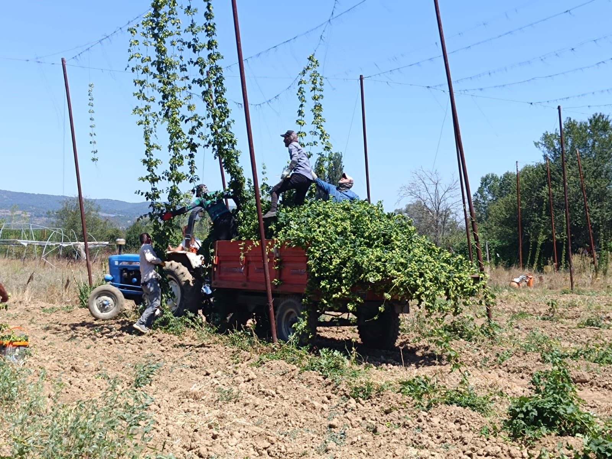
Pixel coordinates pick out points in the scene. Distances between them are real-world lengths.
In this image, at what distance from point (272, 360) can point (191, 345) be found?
6.73 ft

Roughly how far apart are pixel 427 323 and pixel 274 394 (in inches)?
172

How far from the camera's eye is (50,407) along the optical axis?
634 centimetres

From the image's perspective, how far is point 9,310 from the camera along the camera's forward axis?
15.4 meters

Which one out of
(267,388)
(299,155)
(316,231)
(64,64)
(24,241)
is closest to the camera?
(267,388)

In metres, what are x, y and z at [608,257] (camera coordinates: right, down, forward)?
(11.22, 1.06, 23.97)

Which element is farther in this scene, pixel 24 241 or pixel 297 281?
pixel 24 241

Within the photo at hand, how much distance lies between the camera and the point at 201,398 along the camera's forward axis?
737cm

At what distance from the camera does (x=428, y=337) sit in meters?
10.6

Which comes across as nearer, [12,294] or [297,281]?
[297,281]

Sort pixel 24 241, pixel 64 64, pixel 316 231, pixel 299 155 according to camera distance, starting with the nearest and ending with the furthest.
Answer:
pixel 316 231, pixel 299 155, pixel 64 64, pixel 24 241

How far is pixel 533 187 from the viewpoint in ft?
129

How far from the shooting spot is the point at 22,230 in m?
28.4

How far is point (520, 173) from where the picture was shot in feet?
146

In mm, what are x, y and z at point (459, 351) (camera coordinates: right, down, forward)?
(2333, 1851, 9828)

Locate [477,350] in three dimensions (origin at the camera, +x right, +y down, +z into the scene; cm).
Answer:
(263, 186, 988)

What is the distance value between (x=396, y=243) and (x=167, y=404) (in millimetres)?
3687

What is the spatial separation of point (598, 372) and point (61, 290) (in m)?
14.2

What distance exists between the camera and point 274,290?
9.97 metres

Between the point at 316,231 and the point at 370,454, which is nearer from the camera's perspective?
the point at 370,454

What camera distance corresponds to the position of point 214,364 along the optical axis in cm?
912

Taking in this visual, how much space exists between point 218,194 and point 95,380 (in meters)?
4.36

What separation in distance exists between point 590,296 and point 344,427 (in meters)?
15.1
